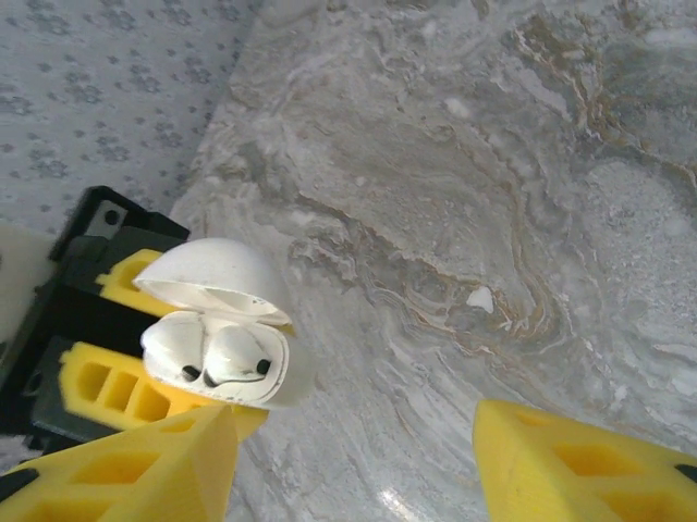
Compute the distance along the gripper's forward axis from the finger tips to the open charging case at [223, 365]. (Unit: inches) Looking down the gripper's axis, the fingertips are behind the open charging case at [223, 365] by 0.4in.
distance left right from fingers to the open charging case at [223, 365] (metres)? Seen from the wrist camera, the open charging case at [223, 365] is offset from the fingertips by 0.031m to the left.
